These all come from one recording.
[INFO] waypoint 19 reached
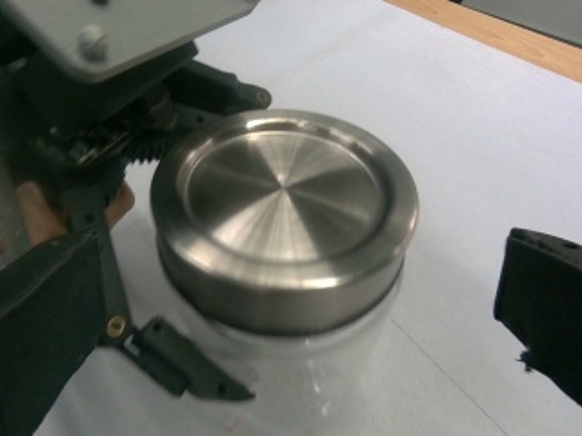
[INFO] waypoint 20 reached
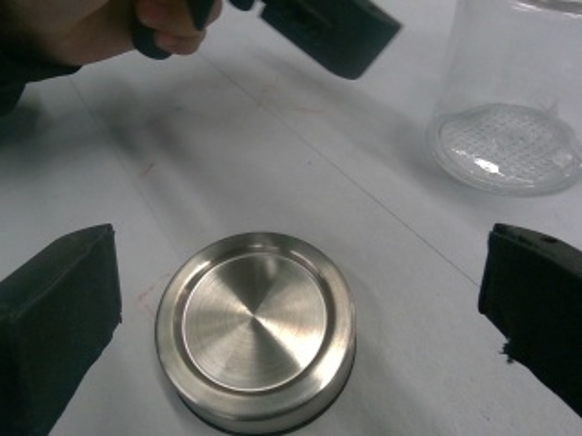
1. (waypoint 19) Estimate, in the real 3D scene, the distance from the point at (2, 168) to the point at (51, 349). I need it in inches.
Around 3.6 inches.
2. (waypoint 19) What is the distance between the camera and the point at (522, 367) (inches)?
Estimated at 8.6 inches.
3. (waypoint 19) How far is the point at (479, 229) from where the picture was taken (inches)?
I'd say 10.9 inches.
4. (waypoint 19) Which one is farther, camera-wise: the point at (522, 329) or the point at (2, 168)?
That would be the point at (2, 168).
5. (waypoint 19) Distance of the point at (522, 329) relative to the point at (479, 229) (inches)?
About 8.1 inches apart.
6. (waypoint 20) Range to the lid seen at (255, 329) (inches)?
Roughly 5.4 inches from the viewpoint.
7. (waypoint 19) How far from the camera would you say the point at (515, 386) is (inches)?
8.4 inches from the camera.
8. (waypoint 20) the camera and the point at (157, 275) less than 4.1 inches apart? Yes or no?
No.
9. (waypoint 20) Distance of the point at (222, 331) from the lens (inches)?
About 5.5 inches.
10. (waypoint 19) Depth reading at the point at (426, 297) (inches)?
Depth: 9.7 inches.
